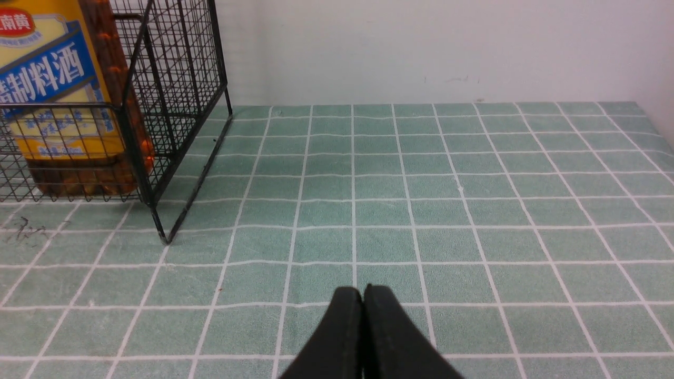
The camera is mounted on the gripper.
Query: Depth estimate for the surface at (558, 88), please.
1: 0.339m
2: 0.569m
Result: 2: 0.569m
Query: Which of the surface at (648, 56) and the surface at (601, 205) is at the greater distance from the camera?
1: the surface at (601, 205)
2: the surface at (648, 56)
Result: 2: the surface at (648, 56)
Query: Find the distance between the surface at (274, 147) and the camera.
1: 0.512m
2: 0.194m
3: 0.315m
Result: 1: 0.512m
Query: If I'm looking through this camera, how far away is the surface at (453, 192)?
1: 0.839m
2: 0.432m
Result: 2: 0.432m
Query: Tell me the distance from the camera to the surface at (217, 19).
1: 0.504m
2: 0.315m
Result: 1: 0.504m
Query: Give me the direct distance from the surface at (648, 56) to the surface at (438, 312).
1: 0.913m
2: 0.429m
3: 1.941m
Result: 2: 0.429m
